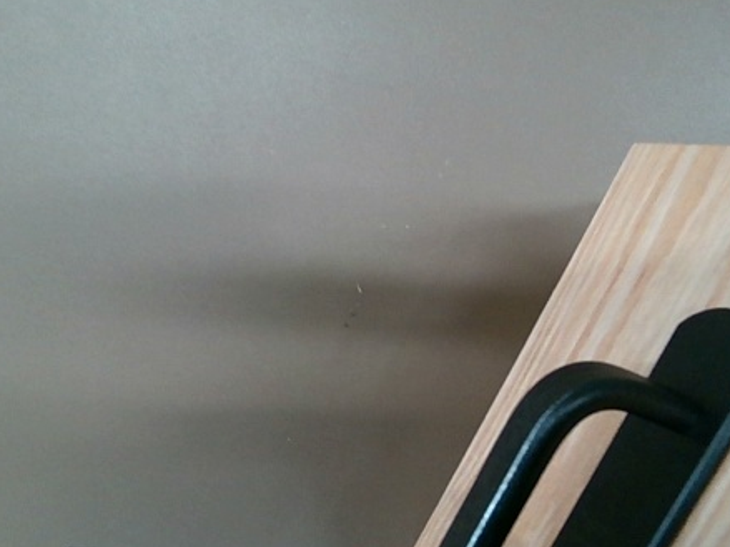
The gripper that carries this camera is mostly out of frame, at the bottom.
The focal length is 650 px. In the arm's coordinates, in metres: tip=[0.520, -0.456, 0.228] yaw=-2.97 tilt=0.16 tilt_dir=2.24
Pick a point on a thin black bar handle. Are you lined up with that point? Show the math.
Thin black bar handle: at (579, 389)
Spot straight below the gripper: (276, 295)
Error right in the image ~ 0.060 m
Error up in the image ~ 0.047 m, ignoring height (the point only appears below the landing spot because of the viewpoint)
Image right, in the arm's axes = (cos(yaw), sin(yaw)) = (cos(-2.97), sin(-2.97)) = (-0.985, -0.171)
Image up, in the arm's axes = (-sin(yaw), cos(yaw)) = (0.171, -0.985)
Move = error right * image right + error up * image up = 0.060 * (-0.985, -0.171) + 0.047 * (0.171, -0.985) = (-0.051, -0.057) m
Target = tip + move = (0.520, -0.456) + (-0.051, -0.057) = (0.469, -0.513) m
Distance to move = sqrt((-0.051)**2 + (-0.057)**2) = 0.076 m
Lined up (within 0.02 m)? 0.076 >= 0.02, so no
